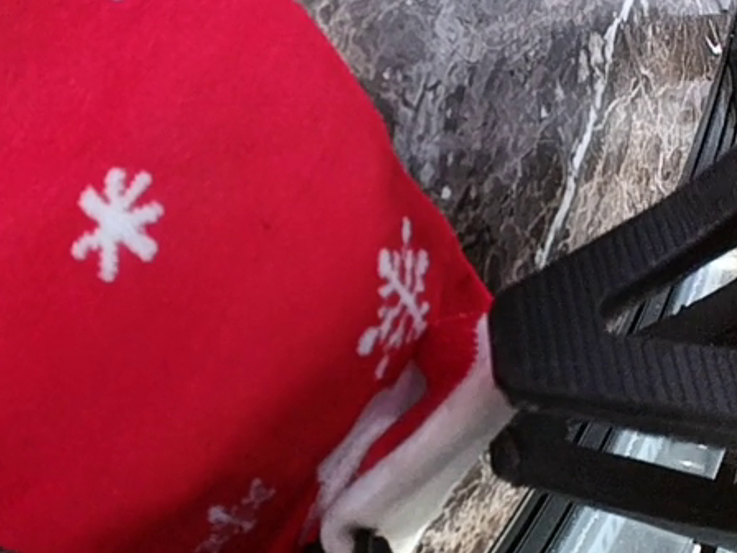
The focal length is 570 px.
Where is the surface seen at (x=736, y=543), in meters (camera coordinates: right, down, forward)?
(0.071, 0.051, 0.084)

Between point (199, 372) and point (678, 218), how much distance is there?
2.73 inches

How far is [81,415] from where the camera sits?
0.06 meters

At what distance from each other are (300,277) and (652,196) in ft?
0.64

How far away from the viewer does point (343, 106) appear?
0.08m

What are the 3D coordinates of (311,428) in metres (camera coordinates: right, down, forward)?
(-0.008, 0.023, 0.083)

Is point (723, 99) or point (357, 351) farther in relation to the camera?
point (723, 99)

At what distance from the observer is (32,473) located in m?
0.06

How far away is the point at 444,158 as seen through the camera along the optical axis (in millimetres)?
112

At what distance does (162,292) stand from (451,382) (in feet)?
0.16

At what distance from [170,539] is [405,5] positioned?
0.10 m

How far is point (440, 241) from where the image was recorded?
0.328 ft

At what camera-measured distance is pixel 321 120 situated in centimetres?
7.6

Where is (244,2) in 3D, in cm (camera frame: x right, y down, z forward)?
(-1.6, -3.6, 6.7)

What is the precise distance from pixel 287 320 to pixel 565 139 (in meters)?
0.11

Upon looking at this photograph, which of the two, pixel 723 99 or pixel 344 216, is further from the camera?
pixel 723 99

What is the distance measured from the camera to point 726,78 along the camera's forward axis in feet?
1.10

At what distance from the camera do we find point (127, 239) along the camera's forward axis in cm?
6.0

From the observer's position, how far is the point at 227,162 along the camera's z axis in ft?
0.22

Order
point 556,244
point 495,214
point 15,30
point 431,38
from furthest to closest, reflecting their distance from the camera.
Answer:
1. point 556,244
2. point 495,214
3. point 431,38
4. point 15,30

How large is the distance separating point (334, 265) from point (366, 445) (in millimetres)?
32

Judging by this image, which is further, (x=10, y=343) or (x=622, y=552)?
(x=622, y=552)

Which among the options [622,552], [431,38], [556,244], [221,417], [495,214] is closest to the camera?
[221,417]
